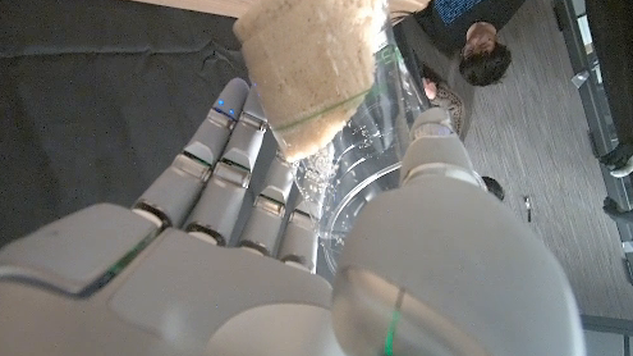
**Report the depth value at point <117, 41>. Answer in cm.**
about 43.9 centimeters

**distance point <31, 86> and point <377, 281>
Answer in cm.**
about 53.4 centimeters

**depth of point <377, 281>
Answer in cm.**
about 5.0 centimeters

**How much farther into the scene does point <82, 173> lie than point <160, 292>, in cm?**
about 31.2 centimeters

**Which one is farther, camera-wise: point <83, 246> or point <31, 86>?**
point <31, 86>

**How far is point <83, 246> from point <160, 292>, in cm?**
about 2.0 centimeters

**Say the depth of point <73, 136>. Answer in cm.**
about 38.3 centimeters

